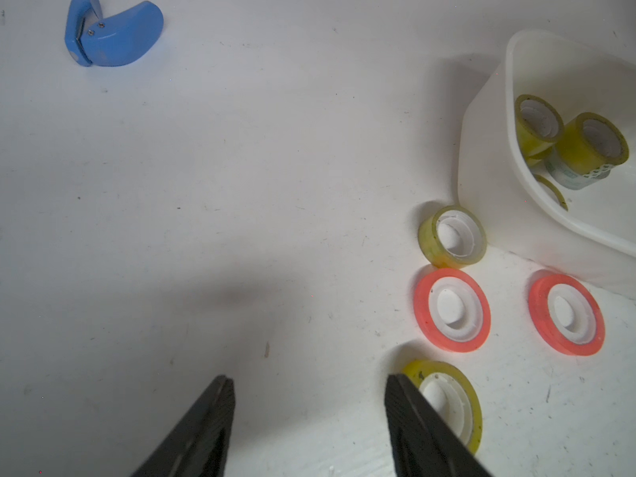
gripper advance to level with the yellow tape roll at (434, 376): 4.1 cm
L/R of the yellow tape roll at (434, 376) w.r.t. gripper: right
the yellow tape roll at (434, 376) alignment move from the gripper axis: right by 7.1 cm / down by 5.1 cm
